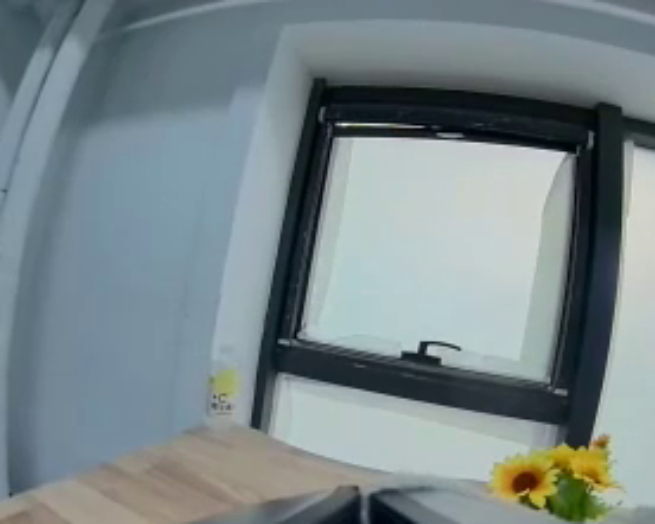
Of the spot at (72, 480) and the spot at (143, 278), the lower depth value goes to the spot at (72, 480).
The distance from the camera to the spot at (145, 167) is 38.5 inches.
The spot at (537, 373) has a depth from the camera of 35.2 inches.
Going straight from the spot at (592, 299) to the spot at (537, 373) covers 10.3 inches.
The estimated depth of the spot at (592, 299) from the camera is 31.2 inches.
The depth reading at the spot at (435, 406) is 37.2 inches.
